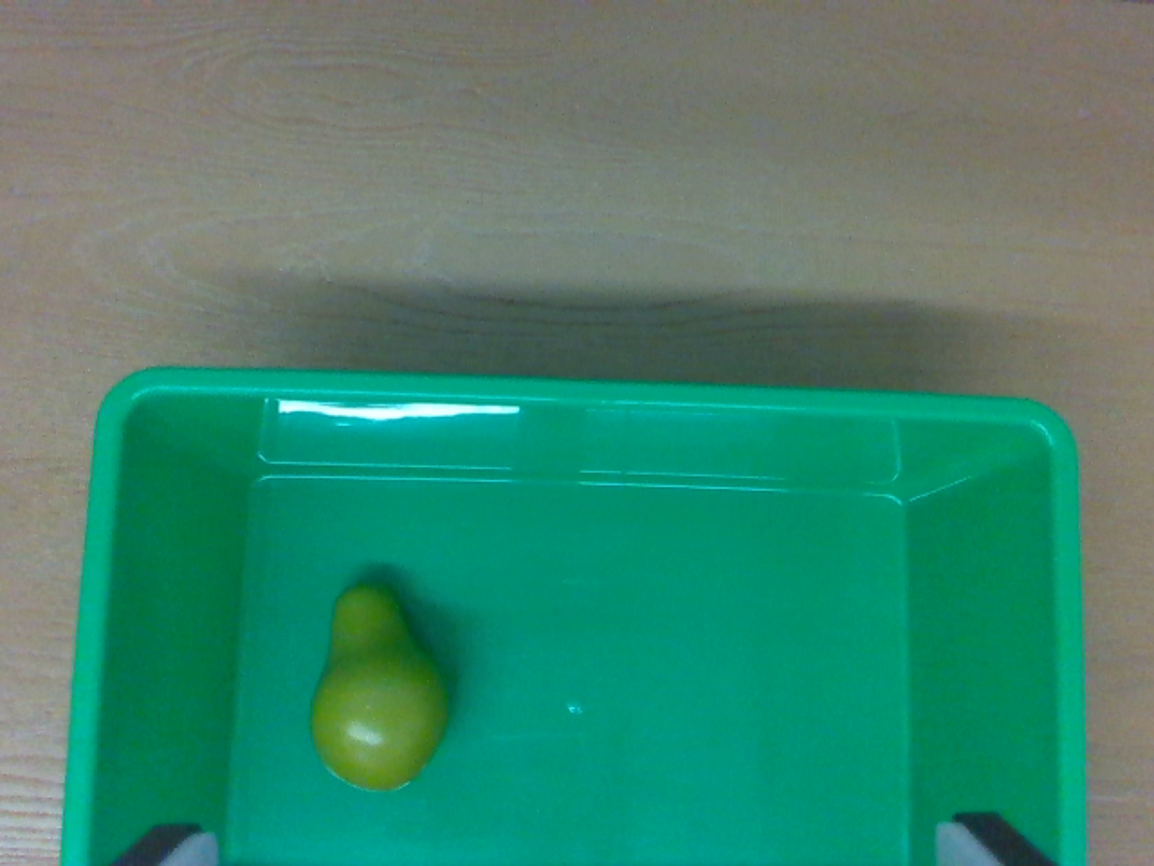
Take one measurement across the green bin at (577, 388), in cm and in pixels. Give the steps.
Physical size ≈ 39.9 cm
Edges: (80, 617), (1080, 617)
Size in pixels = 1080 - 80 = 1000 px
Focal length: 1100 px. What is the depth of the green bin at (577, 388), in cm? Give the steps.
Distance = focal length * physical size / size in pixels = 1100 * 39.9 / 1000 = 43.9 cm
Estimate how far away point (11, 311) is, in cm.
57.5
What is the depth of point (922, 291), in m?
0.598
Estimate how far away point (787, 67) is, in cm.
60.6
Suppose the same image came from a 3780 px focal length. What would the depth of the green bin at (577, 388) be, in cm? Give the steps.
Distance = focal length * physical size / size in pixels = 3780 * 39.9 / 1000 = 150.8 cm
